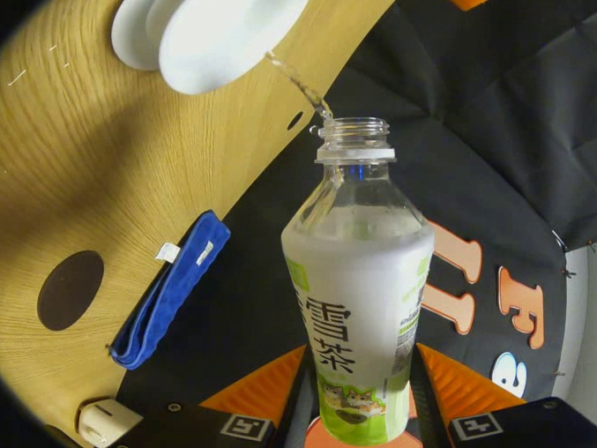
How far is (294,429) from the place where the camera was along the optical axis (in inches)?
2.89

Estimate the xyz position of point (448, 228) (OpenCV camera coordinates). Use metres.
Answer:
(0.389, 0.015, 0.657)

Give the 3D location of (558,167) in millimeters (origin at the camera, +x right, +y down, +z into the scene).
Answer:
(880, -232, 638)

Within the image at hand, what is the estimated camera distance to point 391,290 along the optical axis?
0.079 metres

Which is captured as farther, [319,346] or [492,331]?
[492,331]

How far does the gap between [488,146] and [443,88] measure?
0.856 feet

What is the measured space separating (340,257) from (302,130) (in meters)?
0.692

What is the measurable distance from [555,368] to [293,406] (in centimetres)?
129.8

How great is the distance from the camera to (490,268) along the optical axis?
2.182ft

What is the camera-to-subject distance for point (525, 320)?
647mm

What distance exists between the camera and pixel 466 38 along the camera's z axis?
0.582 metres

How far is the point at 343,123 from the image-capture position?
0.088m

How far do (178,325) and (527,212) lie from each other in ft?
3.665

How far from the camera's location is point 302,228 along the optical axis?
0.290 feet

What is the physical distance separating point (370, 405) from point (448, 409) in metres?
0.044

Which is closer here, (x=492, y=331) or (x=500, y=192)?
(x=492, y=331)

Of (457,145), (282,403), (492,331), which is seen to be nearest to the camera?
(282,403)

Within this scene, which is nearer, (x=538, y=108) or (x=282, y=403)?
(x=282, y=403)

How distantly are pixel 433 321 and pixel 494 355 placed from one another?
0.282 metres

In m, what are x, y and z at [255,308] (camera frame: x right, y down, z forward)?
(-0.088, 0.179, 0.510)

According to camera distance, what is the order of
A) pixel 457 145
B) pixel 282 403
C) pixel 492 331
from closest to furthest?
pixel 282 403, pixel 492 331, pixel 457 145

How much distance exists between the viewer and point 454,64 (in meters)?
0.653

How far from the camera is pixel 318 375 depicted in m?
0.114
